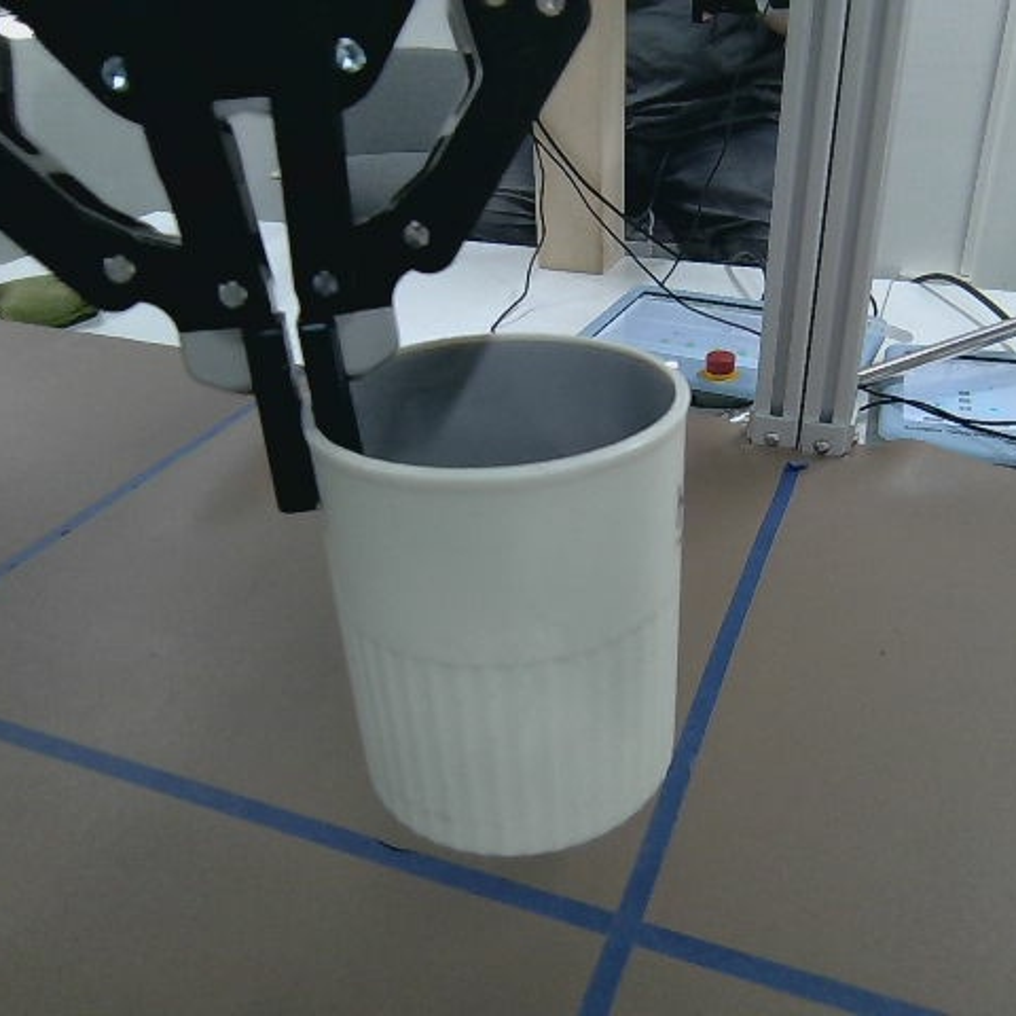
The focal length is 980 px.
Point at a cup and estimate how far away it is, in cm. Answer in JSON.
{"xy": [513, 638], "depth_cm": 20.6}
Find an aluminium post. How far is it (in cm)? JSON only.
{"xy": [820, 212], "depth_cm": 56.9}
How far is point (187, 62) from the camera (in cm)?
18.3
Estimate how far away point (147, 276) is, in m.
0.199
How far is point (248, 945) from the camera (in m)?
0.345
